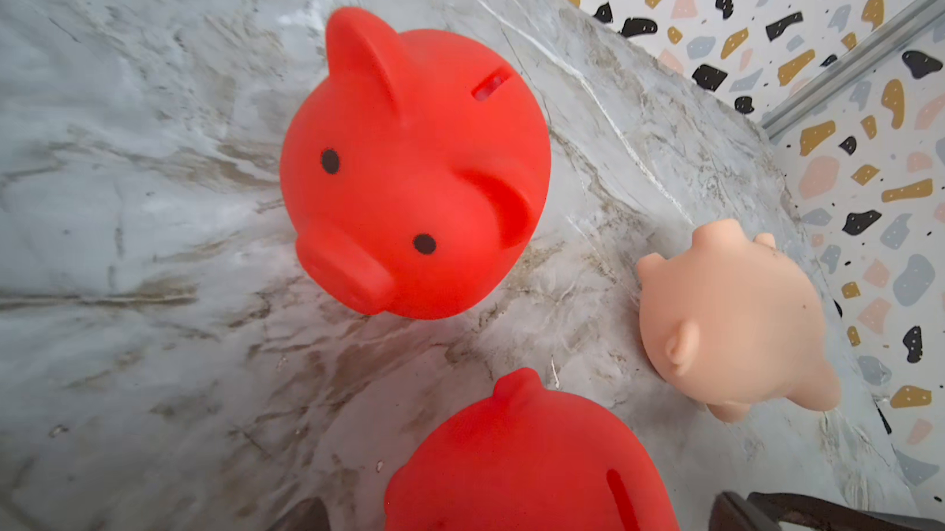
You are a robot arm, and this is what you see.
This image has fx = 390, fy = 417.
1. If the gripper moves 12cm in the direction it points, is it still short of the red piggy bank at 415,169, or not?
No
2. State whether the peach-pink piggy bank at 730,304 appears left or right of the gripper.
right
3. How far must the jaws travel forward to reach the level of the peach-pink piggy bank at 730,304, in cm?
13.2
4. In order to align with the red piggy bank at 415,169, should the arm translate left or right?
left
